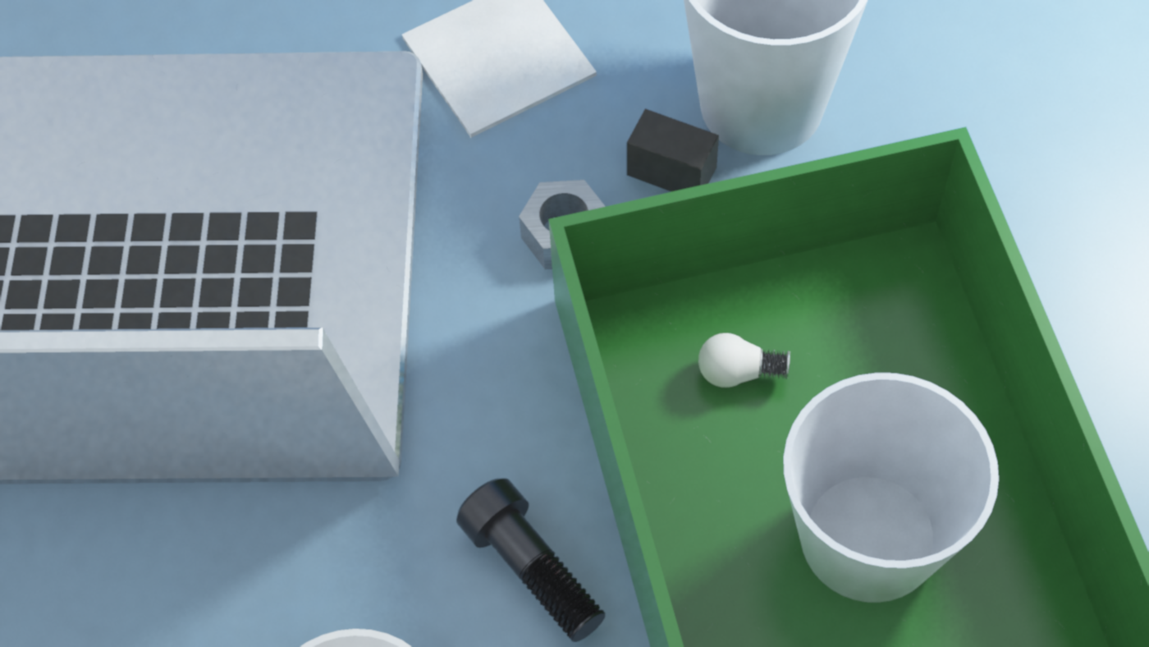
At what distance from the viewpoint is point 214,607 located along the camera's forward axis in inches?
32.06

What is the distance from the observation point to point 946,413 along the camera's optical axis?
773 mm

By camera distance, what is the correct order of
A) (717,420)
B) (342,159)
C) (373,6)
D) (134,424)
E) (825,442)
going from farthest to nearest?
(373,6), (342,159), (717,420), (825,442), (134,424)

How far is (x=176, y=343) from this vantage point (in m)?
0.624

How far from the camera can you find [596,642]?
0.801 meters

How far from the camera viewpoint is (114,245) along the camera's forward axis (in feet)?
2.932

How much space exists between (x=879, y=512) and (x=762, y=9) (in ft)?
0.890

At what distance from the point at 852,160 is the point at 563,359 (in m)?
0.167

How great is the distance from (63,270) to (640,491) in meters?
0.305

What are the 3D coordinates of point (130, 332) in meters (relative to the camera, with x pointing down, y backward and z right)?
(0.003, -0.626, -0.154)

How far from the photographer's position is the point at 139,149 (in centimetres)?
92.3

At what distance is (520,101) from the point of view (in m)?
0.941

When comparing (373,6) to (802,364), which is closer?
(802,364)

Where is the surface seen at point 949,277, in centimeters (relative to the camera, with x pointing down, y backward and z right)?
(-2.3, -88.4, 18.4)

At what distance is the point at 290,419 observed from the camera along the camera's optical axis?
0.723 m

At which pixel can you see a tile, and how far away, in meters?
(497, 59), 0.955 meters

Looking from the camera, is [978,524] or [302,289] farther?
[302,289]

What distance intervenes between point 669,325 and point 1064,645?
0.772 ft

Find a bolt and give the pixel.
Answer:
[528,555]
